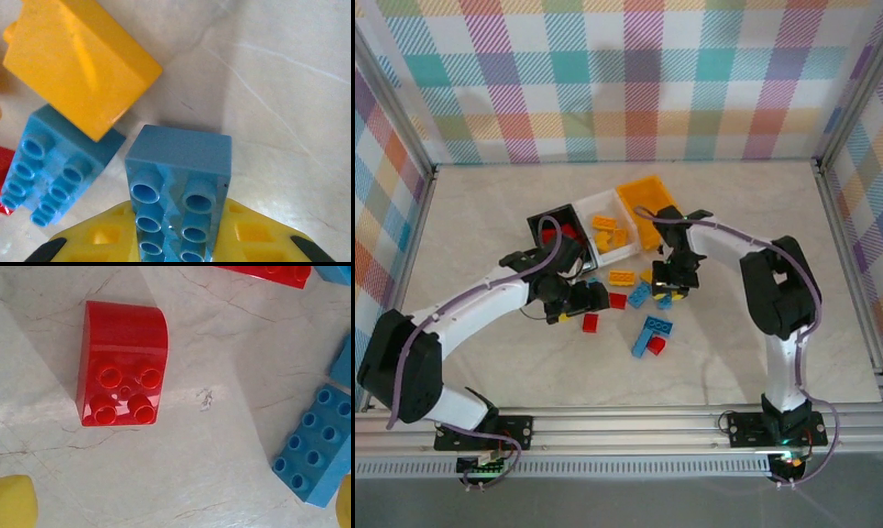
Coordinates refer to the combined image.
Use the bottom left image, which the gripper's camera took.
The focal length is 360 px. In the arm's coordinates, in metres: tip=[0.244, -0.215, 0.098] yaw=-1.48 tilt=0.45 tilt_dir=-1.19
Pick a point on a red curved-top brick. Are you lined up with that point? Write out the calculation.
Red curved-top brick: pixel (122, 366)
Spot straight below the gripper: (122, 400)
Gap right in the picture ≈ 0.001 m
Gap up in the picture ≈ 0.014 m
Picture right, in the arm's axes = (cos(yaw), sin(yaw)) = (cos(-1.48), sin(-1.48)) = (0.091, -0.996)
Picture up, in the arm's axes = (-sin(yaw), cos(yaw)) = (0.996, 0.091)
Move = gap right · picture right + gap up · picture up = 0.001 · (0.091, -0.996) + 0.014 · (0.996, 0.091) = (0.014, 0.000) m
Target = tip + move = (0.244, -0.215) + (0.014, 0.000) = (0.258, -0.215) m
Distance to move = √(0.014² + 0.000²) = 0.014 m
Lined up (within 0.02 m)? 0.014 < 0.02, so yes
